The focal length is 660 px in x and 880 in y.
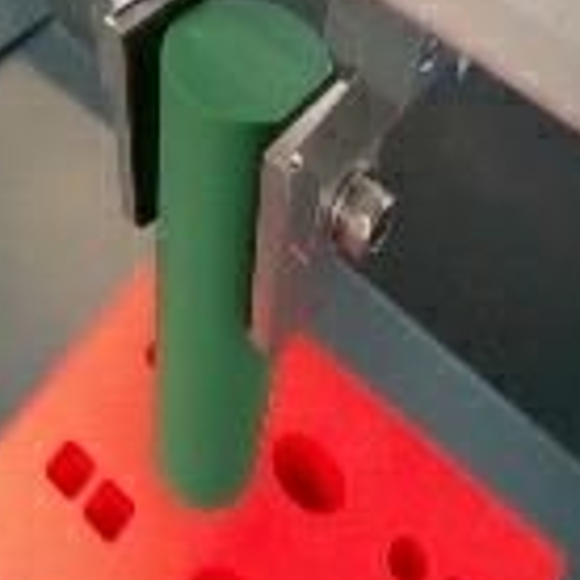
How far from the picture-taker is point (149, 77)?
0.14m

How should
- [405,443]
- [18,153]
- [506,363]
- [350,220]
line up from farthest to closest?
[18,153], [506,363], [405,443], [350,220]

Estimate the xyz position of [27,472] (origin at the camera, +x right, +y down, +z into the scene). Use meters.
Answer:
(-0.122, 0.063, 0.287)

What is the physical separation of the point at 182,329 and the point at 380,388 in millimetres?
261

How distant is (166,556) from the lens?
279 millimetres

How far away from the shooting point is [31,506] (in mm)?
279

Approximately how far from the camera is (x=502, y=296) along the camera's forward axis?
1.275 feet

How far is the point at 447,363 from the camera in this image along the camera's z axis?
1.354ft

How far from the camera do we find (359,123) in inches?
4.76

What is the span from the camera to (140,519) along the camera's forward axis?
28.5 cm

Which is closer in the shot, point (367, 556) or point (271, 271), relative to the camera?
point (271, 271)

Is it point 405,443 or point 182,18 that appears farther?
point 405,443

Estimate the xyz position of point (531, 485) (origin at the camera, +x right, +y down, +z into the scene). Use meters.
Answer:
(0.133, 0.082, 0.381)

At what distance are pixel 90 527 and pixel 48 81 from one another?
0.31m

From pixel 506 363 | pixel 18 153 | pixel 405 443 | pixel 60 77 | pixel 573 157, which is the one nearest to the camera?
pixel 405 443

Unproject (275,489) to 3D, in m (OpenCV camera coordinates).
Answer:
(-0.007, 0.070, 0.303)

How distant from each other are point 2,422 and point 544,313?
303 millimetres

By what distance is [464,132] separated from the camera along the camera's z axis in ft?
1.23

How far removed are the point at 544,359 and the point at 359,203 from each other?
0.979 ft

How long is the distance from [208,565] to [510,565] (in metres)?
0.14

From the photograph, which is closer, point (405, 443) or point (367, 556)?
point (367, 556)

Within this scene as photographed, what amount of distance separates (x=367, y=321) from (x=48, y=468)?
0.21 metres

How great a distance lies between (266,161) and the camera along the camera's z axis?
11.8 centimetres
